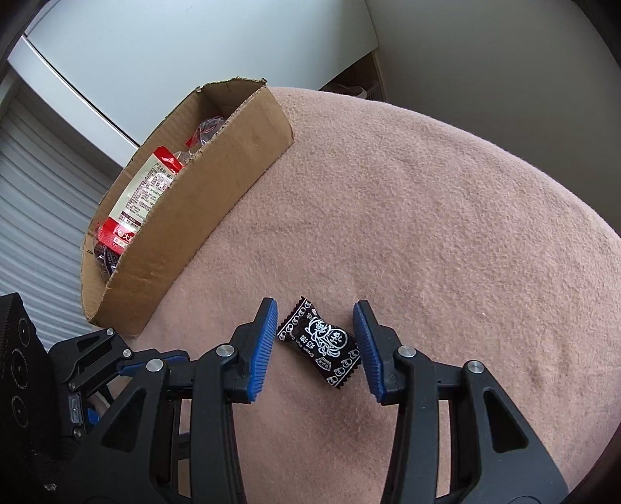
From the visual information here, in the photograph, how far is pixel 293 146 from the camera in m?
0.20

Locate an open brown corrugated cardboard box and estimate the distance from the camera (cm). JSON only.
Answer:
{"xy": [218, 187], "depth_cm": 16.5}

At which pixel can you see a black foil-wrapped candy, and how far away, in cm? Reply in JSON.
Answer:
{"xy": [320, 341], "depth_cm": 11.9}

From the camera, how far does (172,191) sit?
0.14m

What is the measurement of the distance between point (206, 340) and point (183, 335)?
2.7 cm

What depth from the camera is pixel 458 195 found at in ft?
0.41

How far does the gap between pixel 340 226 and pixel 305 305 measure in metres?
0.05

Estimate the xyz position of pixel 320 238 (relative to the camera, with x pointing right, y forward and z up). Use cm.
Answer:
(0.6, 15.0, 0.4)

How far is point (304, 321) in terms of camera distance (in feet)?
0.42

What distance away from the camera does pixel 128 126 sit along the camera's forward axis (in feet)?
0.80

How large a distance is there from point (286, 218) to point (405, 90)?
67.3 centimetres

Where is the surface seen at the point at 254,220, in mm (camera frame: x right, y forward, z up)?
(-43, 175, 18)

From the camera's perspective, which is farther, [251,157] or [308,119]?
[308,119]

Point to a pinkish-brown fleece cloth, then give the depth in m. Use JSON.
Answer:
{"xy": [446, 216], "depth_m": 0.124}

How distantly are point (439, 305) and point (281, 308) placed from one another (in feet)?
0.30

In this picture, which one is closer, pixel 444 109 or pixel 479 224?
pixel 479 224

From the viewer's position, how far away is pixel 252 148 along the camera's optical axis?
16.7 cm

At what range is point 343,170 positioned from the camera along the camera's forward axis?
16.5 centimetres

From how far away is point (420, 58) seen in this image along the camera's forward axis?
428mm

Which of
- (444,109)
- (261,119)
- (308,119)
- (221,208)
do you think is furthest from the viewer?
(444,109)

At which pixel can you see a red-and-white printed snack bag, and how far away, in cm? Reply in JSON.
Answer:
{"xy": [145, 187], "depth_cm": 16.8}
